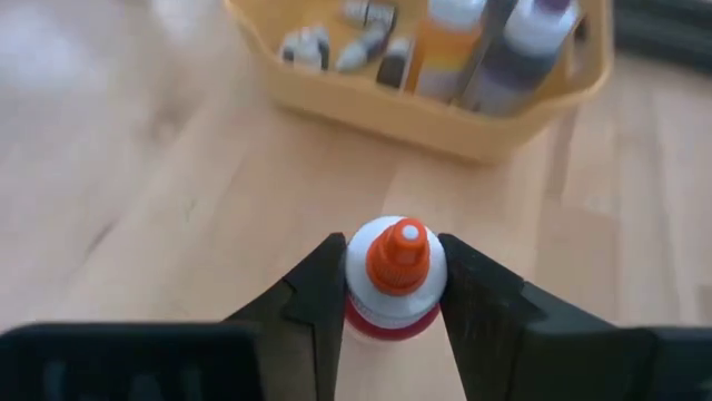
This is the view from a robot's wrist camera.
In the depth comparison of the red bottle near <392, 284> and the tray near <445, 117>, the closer one is the red bottle.
In the depth comparison of the point at <671, 72> and the point at <679, 204>, the closer one is the point at <679, 204>.
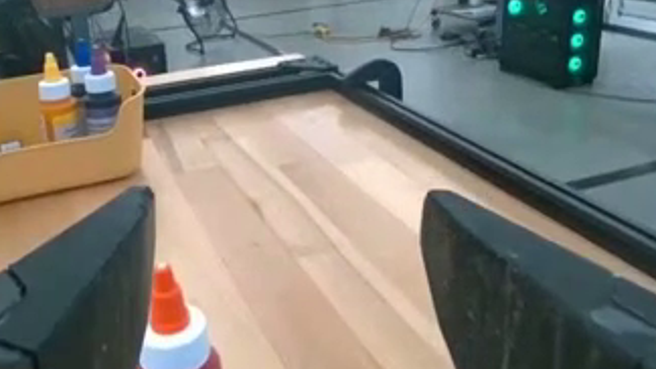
In the depth comparison of the point at <630, 159> and the point at <555, 19>, the closer one is the point at <630, 159>.
In the depth comparison of the point at <199, 151> and the point at <580, 124>, the closer one is the point at <199, 151>.
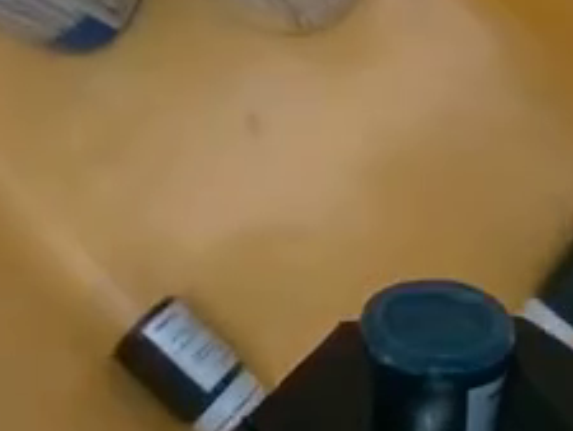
In the depth comparison of the dark bottle near <429, 411> and the point at <283, 131>, the closer one is the dark bottle near <429, 411>.
In the depth comparison of the point at <564, 11> and the point at <151, 258>, the closer one is the point at <564, 11>.
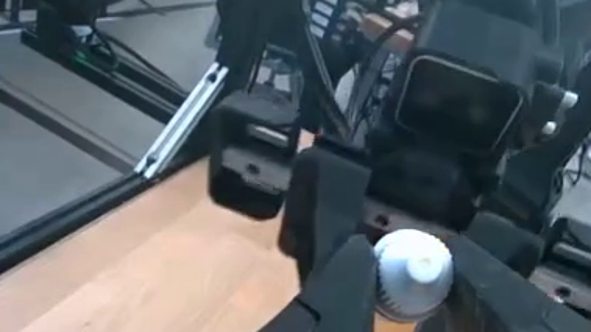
In the depth comparison of the white cap near <410, 268> and the point at <443, 148>, the closer one is the white cap near <410, 268>.
In the depth comparison of the point at <242, 298> and the point at <423, 42>, the closer one is the point at <423, 42>.
